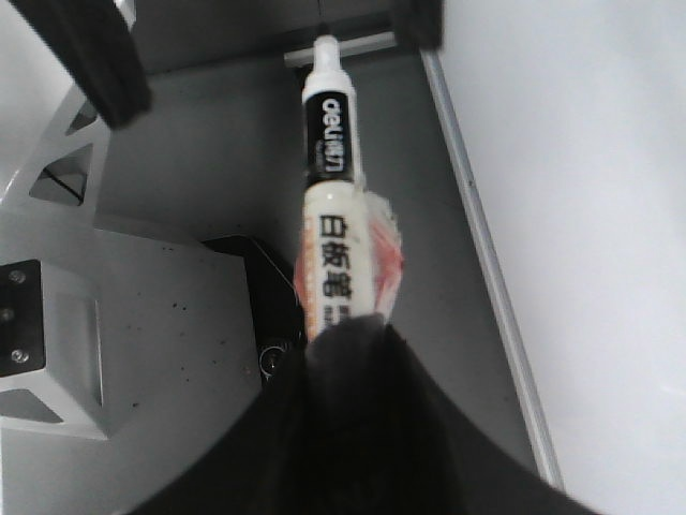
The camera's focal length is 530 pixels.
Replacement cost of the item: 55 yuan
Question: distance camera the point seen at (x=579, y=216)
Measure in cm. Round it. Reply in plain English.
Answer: Estimated at 35 centimeters.

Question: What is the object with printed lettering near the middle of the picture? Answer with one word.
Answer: Marker

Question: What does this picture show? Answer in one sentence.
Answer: A white and black Deli whiteboard marker is seen up close against a grey surface, with blurry dark shapes at the top and bottom and a large white area on the right.

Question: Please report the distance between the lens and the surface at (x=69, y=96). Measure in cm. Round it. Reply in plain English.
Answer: It's 44 centimeters away.

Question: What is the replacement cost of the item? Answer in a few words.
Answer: 55 yuan

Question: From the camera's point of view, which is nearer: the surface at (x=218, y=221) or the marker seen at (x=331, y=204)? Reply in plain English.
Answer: The marker seen at (x=331, y=204), I think.

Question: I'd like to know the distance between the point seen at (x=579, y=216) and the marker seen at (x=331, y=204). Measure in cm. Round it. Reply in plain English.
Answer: 28 centimeters or so.

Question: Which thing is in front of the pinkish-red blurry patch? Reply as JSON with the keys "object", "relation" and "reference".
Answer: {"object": "marker", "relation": "in front of", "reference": "pinkish-red patch"}

